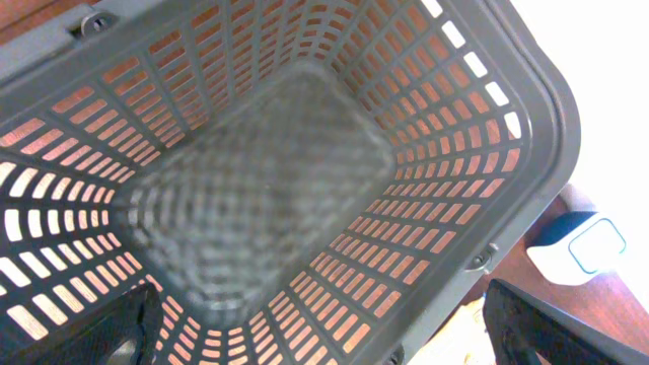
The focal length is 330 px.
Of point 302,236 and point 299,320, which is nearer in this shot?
point 299,320

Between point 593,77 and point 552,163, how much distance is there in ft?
0.96

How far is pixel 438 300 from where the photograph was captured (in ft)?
0.78

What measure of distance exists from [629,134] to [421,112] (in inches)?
12.95

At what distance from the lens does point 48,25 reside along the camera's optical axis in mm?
190

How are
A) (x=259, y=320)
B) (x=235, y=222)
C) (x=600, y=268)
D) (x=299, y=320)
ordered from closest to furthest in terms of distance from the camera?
(x=299, y=320) < (x=259, y=320) < (x=235, y=222) < (x=600, y=268)

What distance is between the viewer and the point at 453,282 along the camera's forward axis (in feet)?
0.79

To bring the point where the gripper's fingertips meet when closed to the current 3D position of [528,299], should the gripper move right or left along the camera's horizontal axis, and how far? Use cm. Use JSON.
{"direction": "right", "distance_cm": 5.0}

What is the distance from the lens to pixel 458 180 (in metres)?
0.36

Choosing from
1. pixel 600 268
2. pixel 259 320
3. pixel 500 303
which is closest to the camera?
pixel 500 303

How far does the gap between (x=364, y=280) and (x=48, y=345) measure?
0.28 m

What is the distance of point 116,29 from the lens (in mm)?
205

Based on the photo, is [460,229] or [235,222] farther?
[235,222]

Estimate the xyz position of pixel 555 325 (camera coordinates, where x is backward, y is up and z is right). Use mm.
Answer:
(-69, -30, 49)

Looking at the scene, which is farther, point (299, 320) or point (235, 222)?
point (235, 222)

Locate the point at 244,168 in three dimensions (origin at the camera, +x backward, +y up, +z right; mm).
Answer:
(-449, 20, -110)

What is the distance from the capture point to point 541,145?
0.941ft

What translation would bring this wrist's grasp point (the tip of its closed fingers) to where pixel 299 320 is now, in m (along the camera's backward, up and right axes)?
(-0.242, -0.108, -0.026)

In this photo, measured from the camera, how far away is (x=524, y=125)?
0.985ft

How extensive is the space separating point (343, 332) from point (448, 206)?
0.522ft

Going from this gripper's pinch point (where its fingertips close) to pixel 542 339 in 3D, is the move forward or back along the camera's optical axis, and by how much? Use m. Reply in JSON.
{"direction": "back", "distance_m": 0.024}

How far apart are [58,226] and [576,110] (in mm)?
473

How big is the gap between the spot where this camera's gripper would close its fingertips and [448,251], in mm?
200

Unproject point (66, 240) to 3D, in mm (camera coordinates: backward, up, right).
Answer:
(-300, -53, -239)

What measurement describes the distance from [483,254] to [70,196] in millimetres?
375

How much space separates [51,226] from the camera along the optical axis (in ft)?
0.97

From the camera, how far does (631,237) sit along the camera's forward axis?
1.927ft
